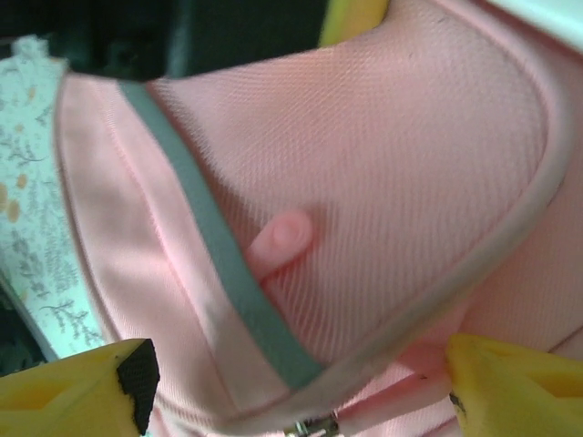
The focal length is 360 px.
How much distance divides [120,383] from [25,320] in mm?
428

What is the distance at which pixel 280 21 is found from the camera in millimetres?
78

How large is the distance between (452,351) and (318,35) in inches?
3.32

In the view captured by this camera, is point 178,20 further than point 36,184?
No

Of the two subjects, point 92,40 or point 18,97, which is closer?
point 92,40

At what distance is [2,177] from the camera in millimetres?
445

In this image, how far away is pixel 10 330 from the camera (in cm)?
39.7

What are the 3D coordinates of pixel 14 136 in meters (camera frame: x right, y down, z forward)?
(-0.348, -0.102, 0.436)

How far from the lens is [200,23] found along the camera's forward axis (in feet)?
0.243

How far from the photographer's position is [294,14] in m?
0.078

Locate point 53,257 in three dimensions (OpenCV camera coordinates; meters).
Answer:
(-0.262, 0.042, 0.382)

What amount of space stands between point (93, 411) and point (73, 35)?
0.078 m

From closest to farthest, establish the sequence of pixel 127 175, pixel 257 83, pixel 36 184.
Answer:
pixel 257 83 < pixel 127 175 < pixel 36 184

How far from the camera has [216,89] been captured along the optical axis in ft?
0.452

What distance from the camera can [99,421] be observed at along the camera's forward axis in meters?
0.069

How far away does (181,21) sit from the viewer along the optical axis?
0.242 ft

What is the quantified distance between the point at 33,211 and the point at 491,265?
0.474 metres

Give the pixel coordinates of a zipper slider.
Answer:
[311, 426]
